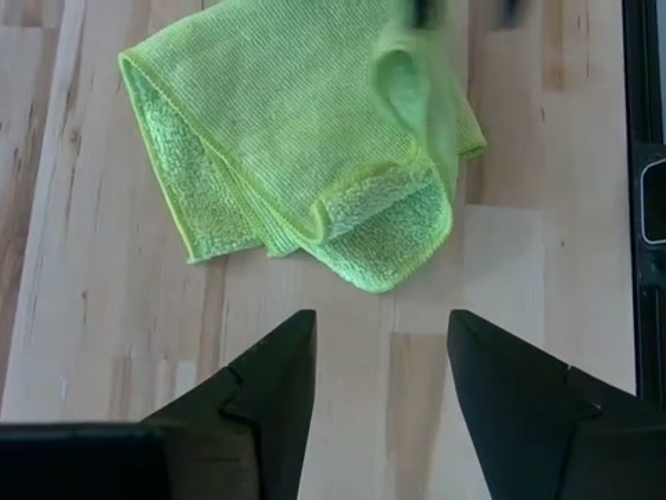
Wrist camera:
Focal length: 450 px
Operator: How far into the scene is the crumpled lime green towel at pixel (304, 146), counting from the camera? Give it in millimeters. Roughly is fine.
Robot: 229 mm
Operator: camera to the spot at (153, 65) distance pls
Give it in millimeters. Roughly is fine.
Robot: 219 mm
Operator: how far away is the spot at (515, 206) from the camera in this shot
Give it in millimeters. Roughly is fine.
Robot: 243 mm
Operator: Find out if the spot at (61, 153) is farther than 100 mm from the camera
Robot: yes
